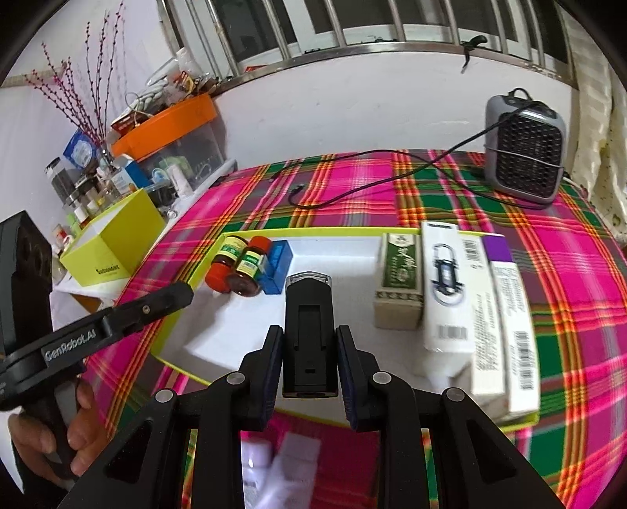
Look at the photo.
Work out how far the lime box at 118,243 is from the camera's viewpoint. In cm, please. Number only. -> 30.4
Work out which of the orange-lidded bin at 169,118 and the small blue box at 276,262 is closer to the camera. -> small blue box
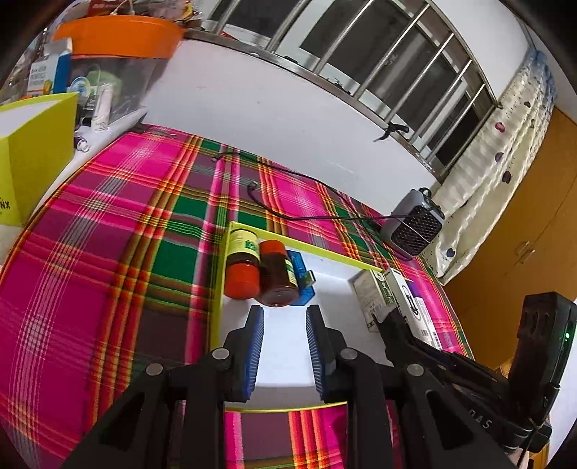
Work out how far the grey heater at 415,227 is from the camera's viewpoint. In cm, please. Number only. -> 38.8
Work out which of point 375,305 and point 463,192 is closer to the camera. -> point 375,305
